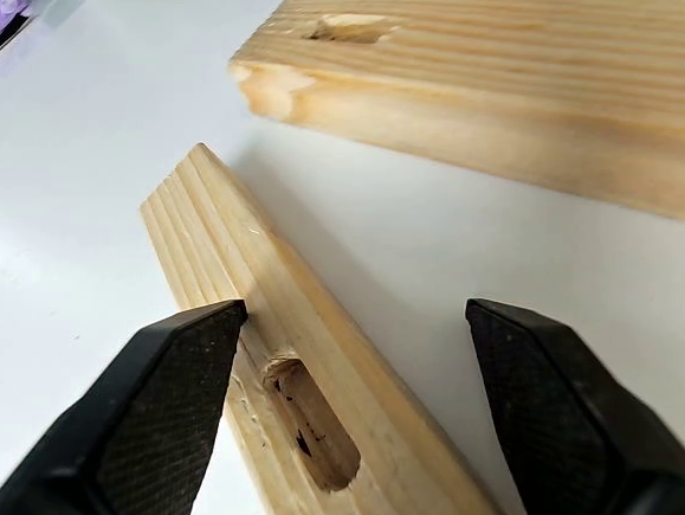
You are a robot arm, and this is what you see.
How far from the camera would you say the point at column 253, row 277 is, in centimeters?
10.7 cm
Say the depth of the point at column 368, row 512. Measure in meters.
0.069 m
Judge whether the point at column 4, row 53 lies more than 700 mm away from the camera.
no
